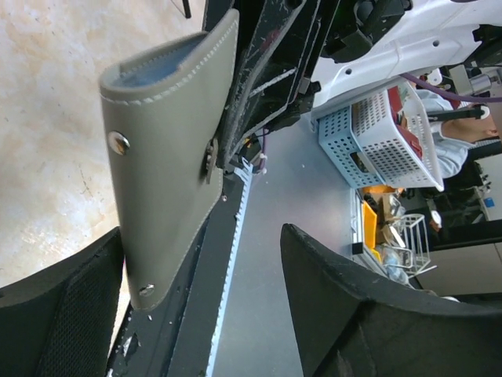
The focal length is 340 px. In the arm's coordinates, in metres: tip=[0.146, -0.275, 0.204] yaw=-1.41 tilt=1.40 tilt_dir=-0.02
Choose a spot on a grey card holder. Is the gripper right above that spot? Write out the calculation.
Grey card holder: at (159, 89)
Spot straight below the gripper: (37, 286)
Offset right in the picture ≈ -0.063 m (as if seen from straight overhead; perspective puts the point's pixel right of the landing spot)
Offset up in the picture ≈ 0.011 m
Picture right, in the arm's axes = (cos(yaw), sin(yaw)) = (cos(-1.41), sin(-1.41)) = (0.160, -0.987)
Picture up, in the arm's axes = (-sin(yaw), cos(yaw)) = (0.987, 0.160)
Move = offset right * picture right + offset up * picture up = -0.063 * (0.160, -0.987) + 0.011 * (0.987, 0.160) = (0.001, 0.064) m
Goal = tip + move = (0.146, -0.275) + (0.001, 0.064) = (0.147, -0.211) m
Distance to move = sqrt(0.001^2 + 0.064^2) = 0.064 m
Lined up (within 0.02 m)? 0.064 >= 0.02, so no
